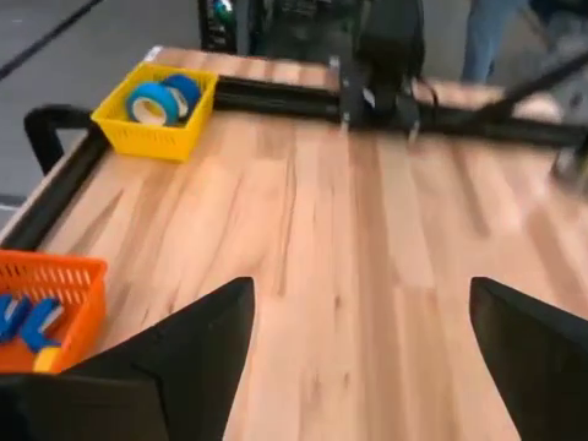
distance from camera to the spot at column 300, row 205	18.9 inches
farther from lens, the spot at column 344, row 327 or the spot at column 151, row 202	the spot at column 151, row 202
farther one between the spot at column 549, row 201 and the spot at column 337, row 39	the spot at column 337, row 39
the spot at column 257, row 214 or the spot at column 94, row 304 farther away	the spot at column 257, row 214
